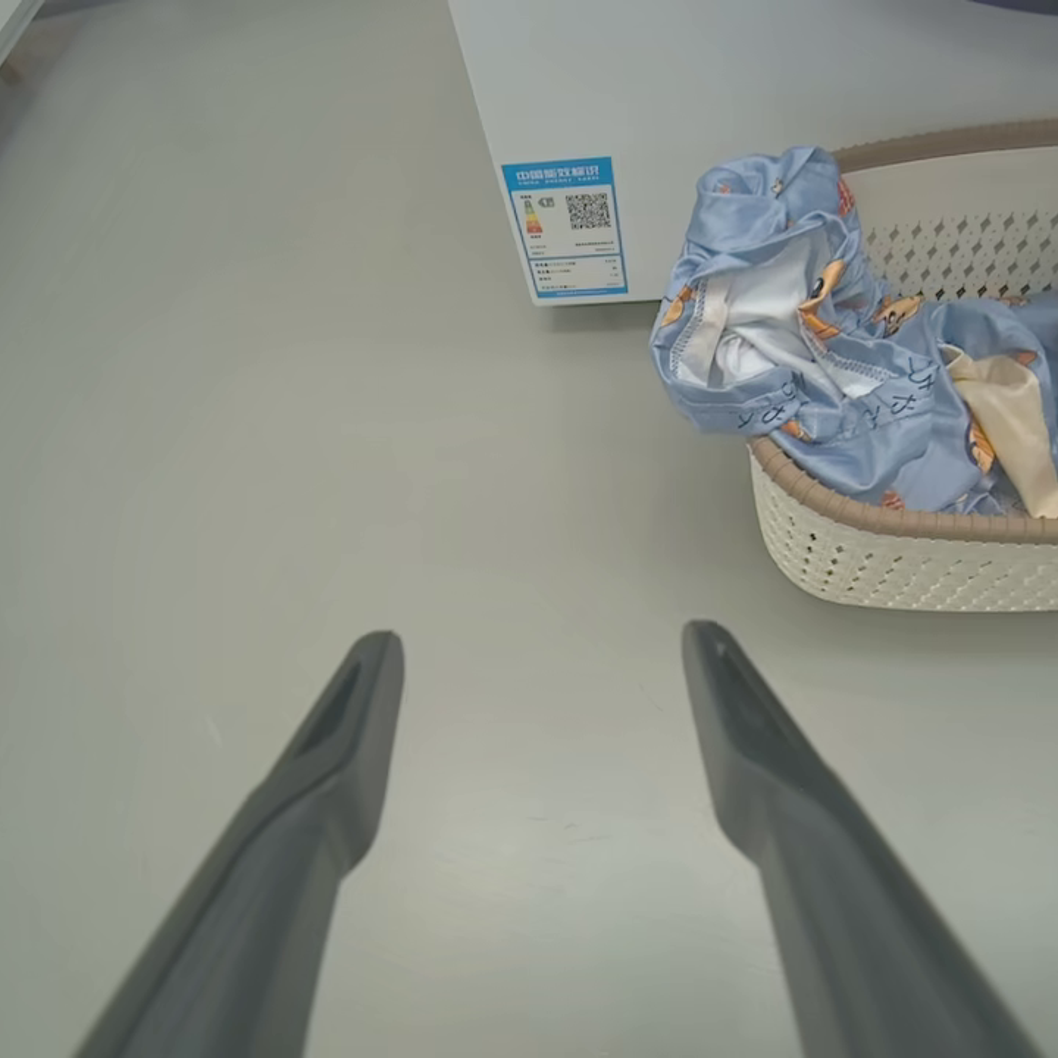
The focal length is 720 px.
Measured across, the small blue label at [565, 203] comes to 6 cm.
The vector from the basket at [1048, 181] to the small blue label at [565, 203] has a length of 26 cm.
